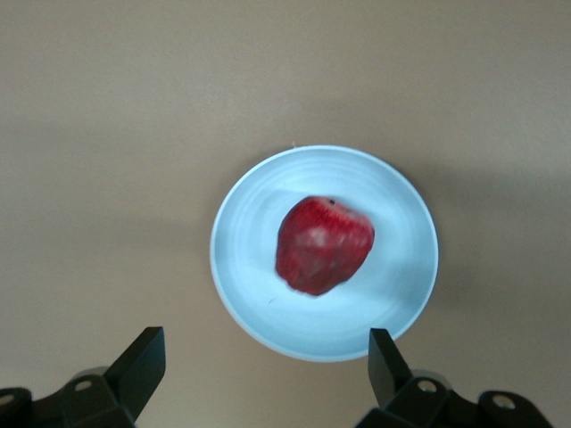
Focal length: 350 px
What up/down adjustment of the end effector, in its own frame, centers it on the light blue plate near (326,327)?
down 59 mm
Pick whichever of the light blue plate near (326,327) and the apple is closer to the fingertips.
apple
